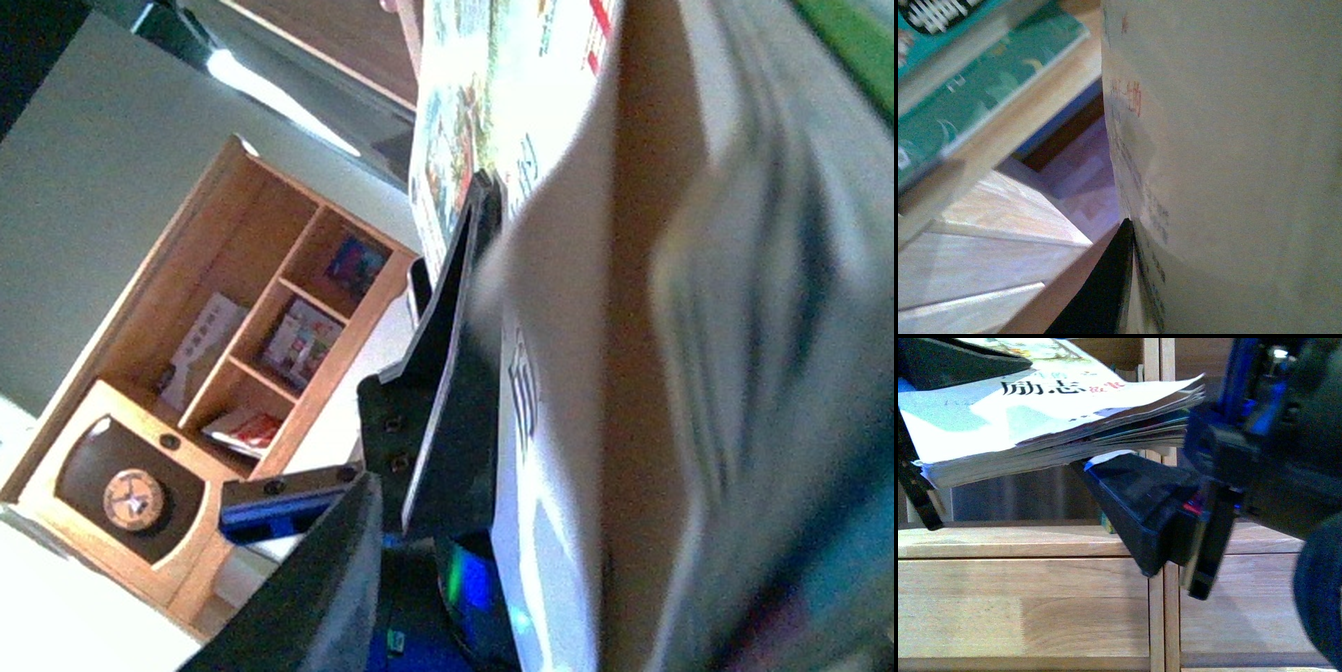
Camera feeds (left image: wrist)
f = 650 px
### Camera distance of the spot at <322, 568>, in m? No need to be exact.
0.08 meters or so.

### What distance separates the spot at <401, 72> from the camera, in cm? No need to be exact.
It's about 63 centimeters away.

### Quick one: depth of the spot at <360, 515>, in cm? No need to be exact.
Maybe 9 centimeters.

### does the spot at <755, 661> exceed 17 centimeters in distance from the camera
No

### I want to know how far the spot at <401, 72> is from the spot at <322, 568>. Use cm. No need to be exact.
Around 62 centimeters.

